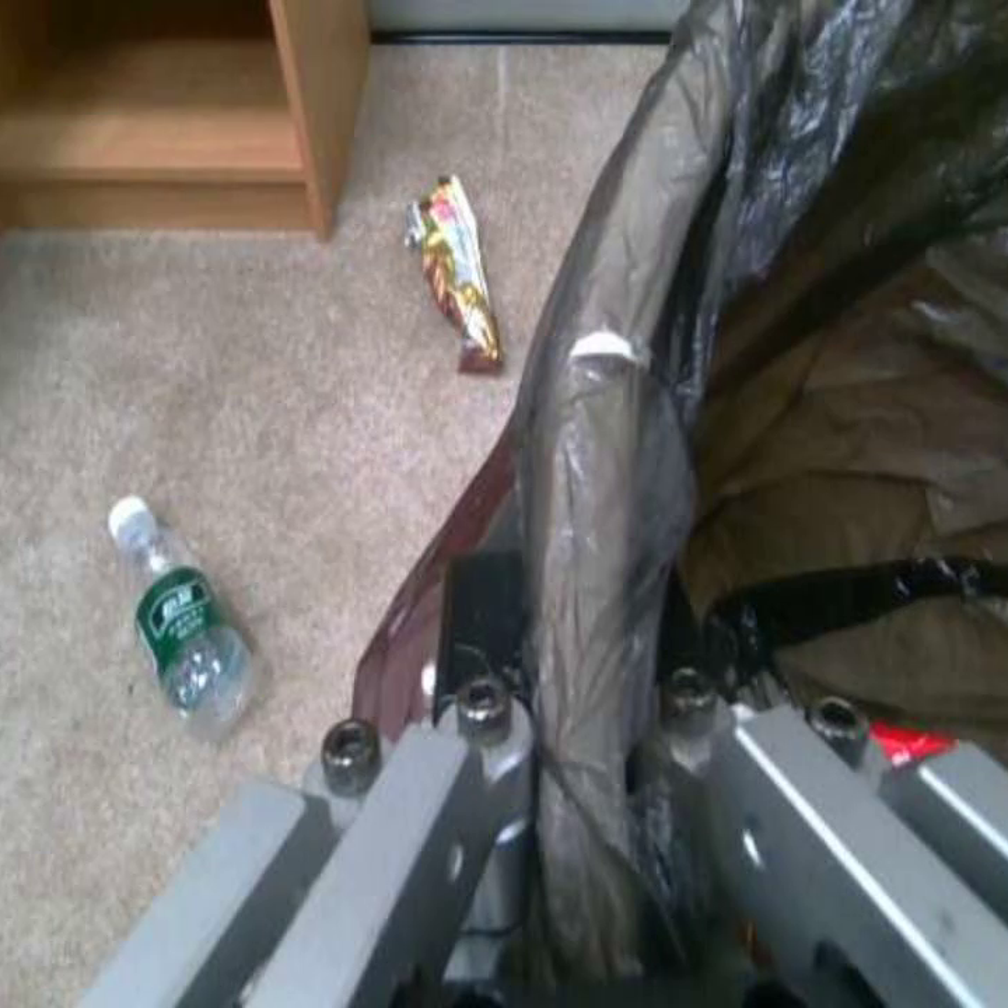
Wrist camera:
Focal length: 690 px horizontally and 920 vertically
Report the depth value at the small wrapper.
Roughly 74.0 centimetres.
Figure out the length of the small plastic bottle.
Roughly 19.5 centimetres.
Please tell me the depth of the small plastic bottle as seen from the camera.
Roughly 52.0 centimetres.
Estimate the distance that separates the small wrapper at <444, 233> and the small plastic bottle at <202, 660>.
Roughly 41.6 centimetres.
